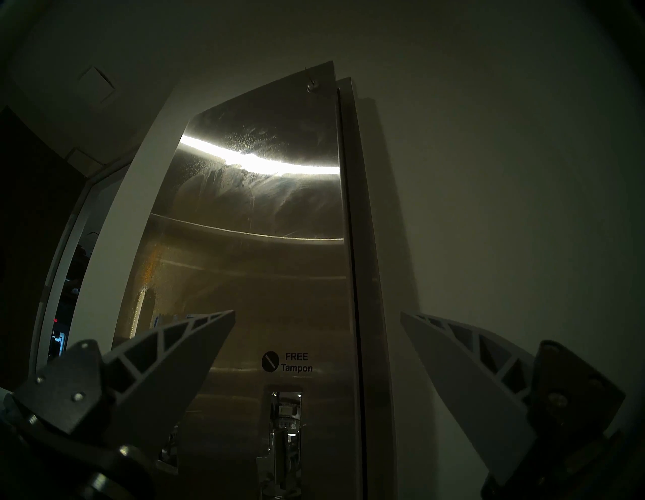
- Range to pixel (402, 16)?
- 20.7 in
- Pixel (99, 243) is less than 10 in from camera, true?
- no
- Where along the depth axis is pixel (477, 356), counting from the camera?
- 2.6 in
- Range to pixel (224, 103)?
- 16.9 in
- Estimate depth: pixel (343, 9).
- 26.3 in
